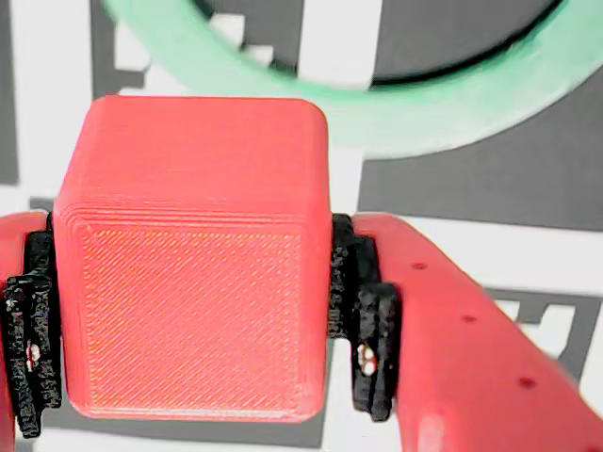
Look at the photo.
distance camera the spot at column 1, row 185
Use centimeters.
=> 11.8 centimeters.
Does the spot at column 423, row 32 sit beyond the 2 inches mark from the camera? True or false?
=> True.
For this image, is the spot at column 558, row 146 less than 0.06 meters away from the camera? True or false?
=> False.
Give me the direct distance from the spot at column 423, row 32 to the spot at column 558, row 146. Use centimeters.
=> 3.3 centimeters.
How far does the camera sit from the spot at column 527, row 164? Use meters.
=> 0.113 meters.
